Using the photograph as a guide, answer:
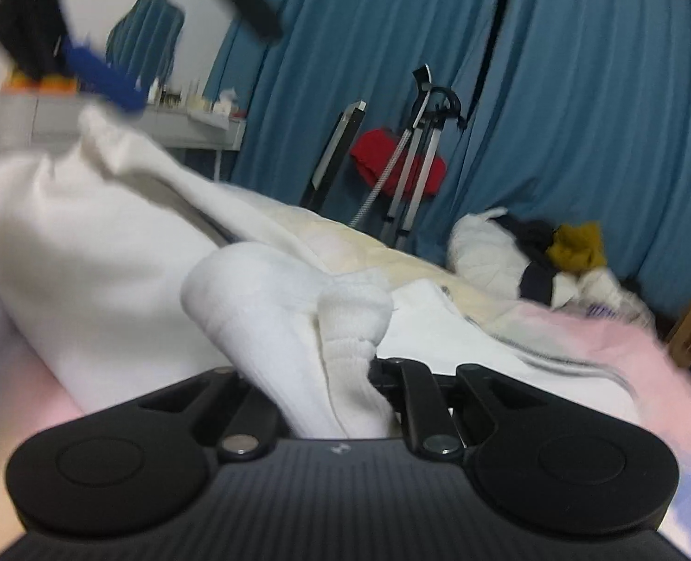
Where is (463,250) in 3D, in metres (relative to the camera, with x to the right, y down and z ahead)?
(0.365, -0.092, 1.016)

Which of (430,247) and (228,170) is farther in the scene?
(228,170)

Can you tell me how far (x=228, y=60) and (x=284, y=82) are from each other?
43.9cm

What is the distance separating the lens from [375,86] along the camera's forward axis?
1.39 meters

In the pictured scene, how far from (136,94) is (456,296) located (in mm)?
427

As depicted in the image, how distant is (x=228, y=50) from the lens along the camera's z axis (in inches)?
61.95

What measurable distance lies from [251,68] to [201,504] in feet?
6.57

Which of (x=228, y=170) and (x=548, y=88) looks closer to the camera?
(x=548, y=88)

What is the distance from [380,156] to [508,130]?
568 mm

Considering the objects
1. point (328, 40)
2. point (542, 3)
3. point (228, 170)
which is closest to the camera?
point (542, 3)

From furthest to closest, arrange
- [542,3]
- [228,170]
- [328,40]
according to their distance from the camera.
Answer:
[228,170], [328,40], [542,3]

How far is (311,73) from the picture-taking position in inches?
58.02

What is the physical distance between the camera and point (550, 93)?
1113mm

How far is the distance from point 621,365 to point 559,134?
1.22 meters

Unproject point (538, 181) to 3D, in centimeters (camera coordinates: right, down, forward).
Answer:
(82.1, -41.3, 125.7)

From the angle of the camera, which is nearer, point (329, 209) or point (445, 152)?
point (445, 152)

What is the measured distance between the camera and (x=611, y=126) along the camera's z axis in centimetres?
104.3

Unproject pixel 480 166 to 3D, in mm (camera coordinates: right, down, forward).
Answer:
(574, -479, 1322)

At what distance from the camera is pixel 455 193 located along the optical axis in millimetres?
1391

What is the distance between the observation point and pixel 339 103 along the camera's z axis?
1.47 m

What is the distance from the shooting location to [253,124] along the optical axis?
5.435 feet

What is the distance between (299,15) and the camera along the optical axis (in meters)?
1.40

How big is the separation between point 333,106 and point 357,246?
1.26 meters
